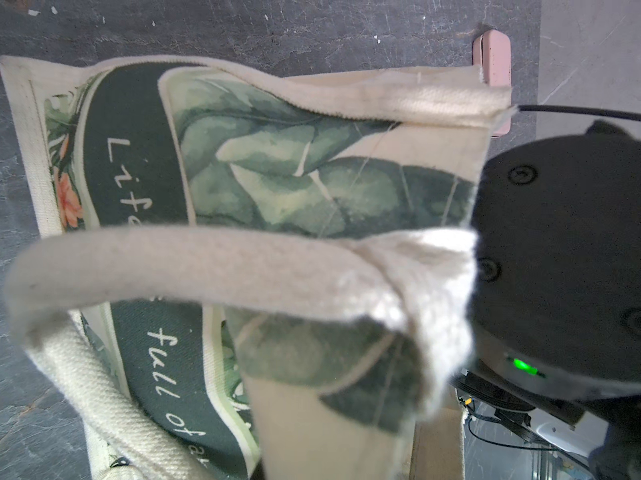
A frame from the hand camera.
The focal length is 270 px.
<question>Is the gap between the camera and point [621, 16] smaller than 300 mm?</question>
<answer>No</answer>
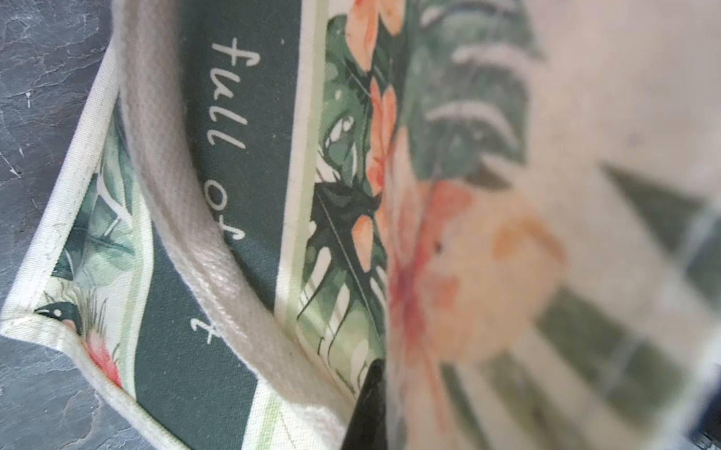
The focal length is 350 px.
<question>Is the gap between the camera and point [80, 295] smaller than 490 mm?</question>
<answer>Yes</answer>
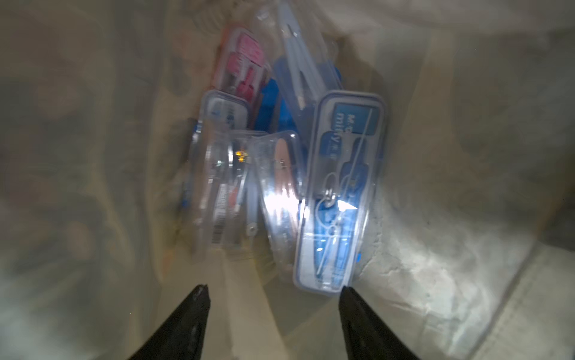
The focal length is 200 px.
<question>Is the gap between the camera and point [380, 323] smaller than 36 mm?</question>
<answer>No</answer>
